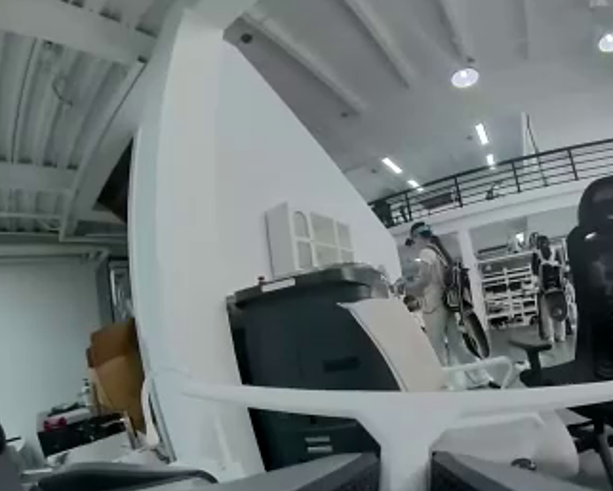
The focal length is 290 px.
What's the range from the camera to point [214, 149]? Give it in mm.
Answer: Around 1214 millimetres.
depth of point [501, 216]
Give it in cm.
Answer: Around 465.0 centimetres.
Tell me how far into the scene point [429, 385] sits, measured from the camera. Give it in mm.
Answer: Around 691 millimetres.
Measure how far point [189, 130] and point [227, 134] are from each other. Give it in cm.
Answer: Around 147.5 centimetres.
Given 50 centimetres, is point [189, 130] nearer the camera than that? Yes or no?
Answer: No.
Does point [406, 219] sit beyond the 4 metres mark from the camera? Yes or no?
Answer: Yes.
